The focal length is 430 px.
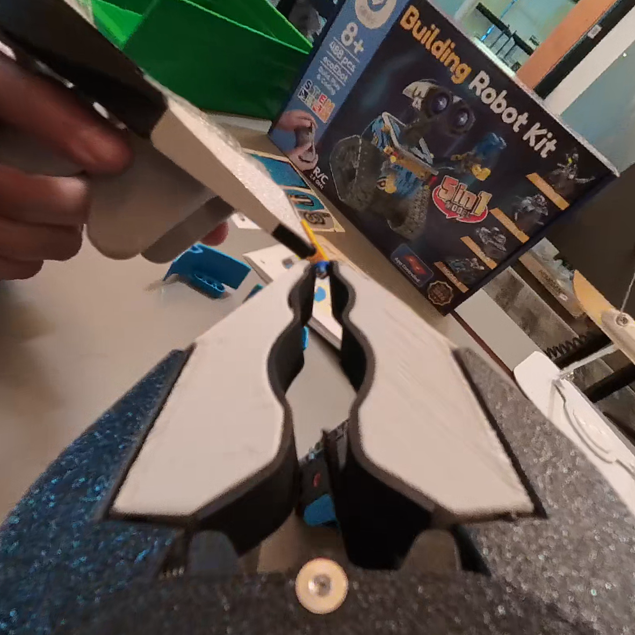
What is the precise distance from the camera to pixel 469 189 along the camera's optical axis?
1.477 ft

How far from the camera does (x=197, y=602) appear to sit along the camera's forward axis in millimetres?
51

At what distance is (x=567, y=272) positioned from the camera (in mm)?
3855

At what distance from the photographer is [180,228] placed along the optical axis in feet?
0.603

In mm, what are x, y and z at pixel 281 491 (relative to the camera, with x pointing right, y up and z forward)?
(-6, -29, 73)

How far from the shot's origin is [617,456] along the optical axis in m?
0.542

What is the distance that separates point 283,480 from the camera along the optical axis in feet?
0.236

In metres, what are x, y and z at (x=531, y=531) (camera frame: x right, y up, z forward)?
(0.030, -0.030, 0.061)

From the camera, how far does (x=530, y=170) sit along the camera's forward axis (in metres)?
0.414

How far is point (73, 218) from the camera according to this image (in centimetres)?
17.5

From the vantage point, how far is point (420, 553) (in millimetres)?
58
